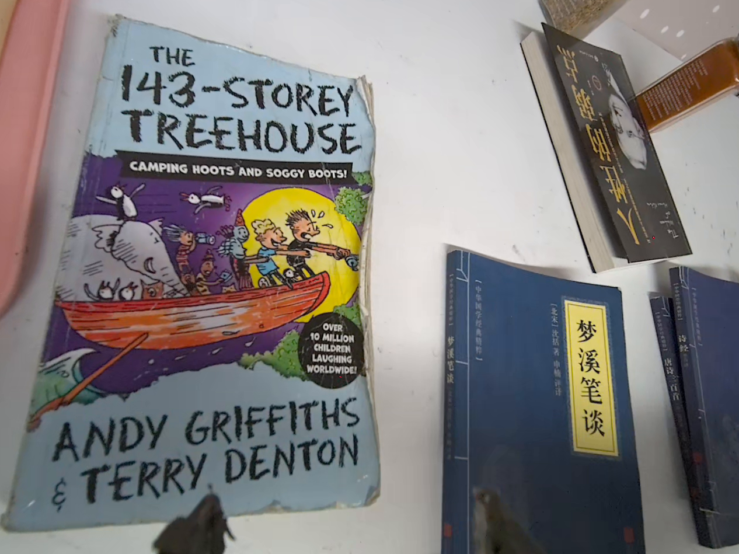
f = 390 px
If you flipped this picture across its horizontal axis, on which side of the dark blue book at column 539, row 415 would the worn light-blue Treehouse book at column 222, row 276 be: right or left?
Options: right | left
left

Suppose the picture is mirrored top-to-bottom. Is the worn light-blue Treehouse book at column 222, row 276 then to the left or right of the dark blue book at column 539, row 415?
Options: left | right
left

